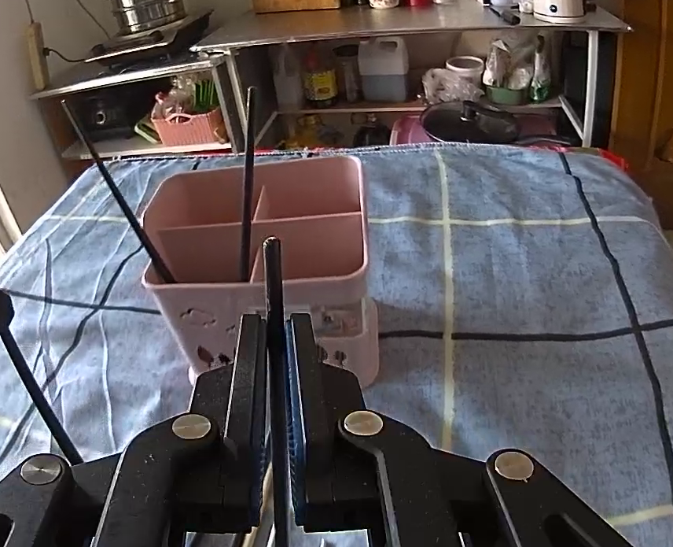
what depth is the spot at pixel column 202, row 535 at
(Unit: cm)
26.7 cm

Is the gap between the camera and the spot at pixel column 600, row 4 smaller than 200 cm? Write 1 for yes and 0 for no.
1

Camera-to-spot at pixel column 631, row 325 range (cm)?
34.5 cm

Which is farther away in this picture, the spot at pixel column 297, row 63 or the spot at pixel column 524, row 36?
the spot at pixel column 297, row 63

